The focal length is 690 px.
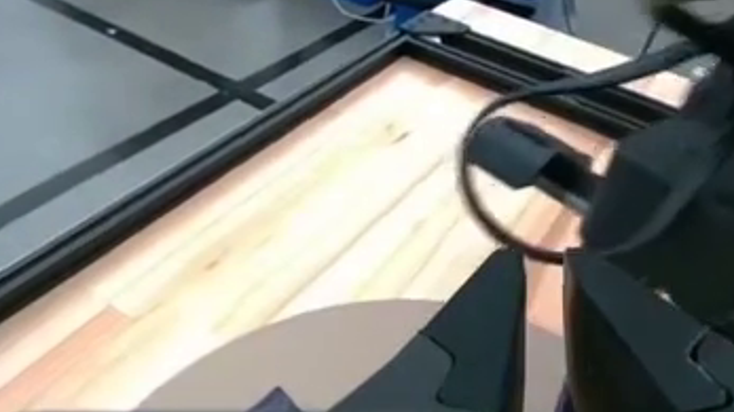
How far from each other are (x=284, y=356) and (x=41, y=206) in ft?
5.011

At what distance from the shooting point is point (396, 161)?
2.012 ft

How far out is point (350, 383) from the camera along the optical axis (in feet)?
1.435

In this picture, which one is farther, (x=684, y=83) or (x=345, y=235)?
(x=684, y=83)

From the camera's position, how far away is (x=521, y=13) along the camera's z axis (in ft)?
7.766

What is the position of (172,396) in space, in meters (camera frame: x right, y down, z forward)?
(-0.111, 0.110, 0.432)

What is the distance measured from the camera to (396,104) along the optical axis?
0.683m

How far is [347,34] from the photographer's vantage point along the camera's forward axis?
254.4 cm

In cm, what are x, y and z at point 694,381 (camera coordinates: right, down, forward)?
(3.1, 1.7, 6.1)

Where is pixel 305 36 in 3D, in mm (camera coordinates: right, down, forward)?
(-212, -616, 2524)

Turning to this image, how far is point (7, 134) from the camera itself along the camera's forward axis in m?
2.005

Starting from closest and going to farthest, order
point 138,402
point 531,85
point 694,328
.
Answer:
1. point 694,328
2. point 138,402
3. point 531,85

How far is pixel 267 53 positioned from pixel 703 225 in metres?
2.344

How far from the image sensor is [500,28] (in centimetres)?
81.2

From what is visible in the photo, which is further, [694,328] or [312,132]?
[312,132]

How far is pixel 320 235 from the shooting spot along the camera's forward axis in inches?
21.21

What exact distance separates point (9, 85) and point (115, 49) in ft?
1.101

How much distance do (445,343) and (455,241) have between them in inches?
18.46

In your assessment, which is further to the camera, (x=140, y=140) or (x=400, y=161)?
(x=140, y=140)

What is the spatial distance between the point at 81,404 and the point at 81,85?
196.4 cm

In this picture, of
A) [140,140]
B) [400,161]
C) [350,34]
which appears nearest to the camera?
[400,161]

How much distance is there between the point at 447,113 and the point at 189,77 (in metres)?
1.742

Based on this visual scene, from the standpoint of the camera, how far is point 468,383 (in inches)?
2.53
